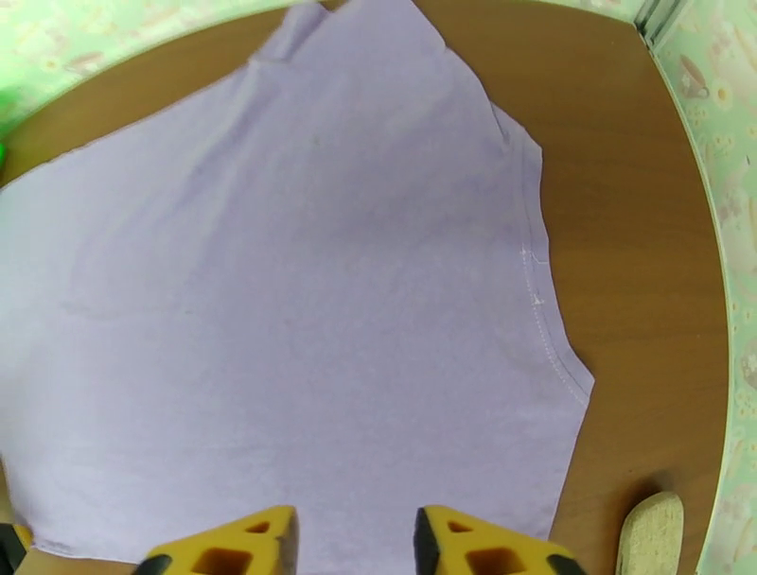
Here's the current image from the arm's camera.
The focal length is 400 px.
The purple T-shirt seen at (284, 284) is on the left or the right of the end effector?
left

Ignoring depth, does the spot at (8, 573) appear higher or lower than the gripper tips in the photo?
lower

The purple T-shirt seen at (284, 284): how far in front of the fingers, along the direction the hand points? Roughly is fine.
19cm

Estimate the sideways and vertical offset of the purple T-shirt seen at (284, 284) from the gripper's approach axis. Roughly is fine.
6cm to the left / 2cm down

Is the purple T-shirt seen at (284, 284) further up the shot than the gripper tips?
yes

